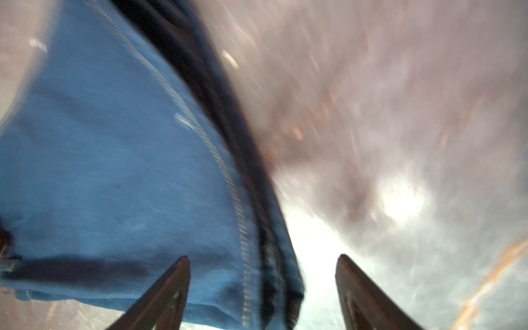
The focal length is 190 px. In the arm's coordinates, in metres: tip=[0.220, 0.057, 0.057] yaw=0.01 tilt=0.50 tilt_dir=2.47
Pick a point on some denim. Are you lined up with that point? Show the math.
Denim: at (114, 157)
Going straight down, the gripper lands at: (281, 225)
Gap right in the image ≈ -0.124 m
Gap up in the image ≈ 0.044 m
Image right, in the arm's axes = (cos(yaw), sin(yaw)) = (cos(0.01), sin(0.01)) = (1.000, 0.010)
Image up, in the arm's axes = (-sin(yaw), cos(yaw)) = (-0.010, 1.000)
Move = gap right × image right + gap up × image up = -0.124 × (1.000, 0.010) + 0.044 × (-0.010, 1.000) = (-0.124, 0.043) m
New position = tip + move = (0.220, 0.057) + (-0.124, 0.043) = (0.096, 0.100) m
Length of the move = √((-0.124)² + 0.043²) = 0.131 m
Lined up (within 0.02 m)? 0.131 ≥ 0.02, so no
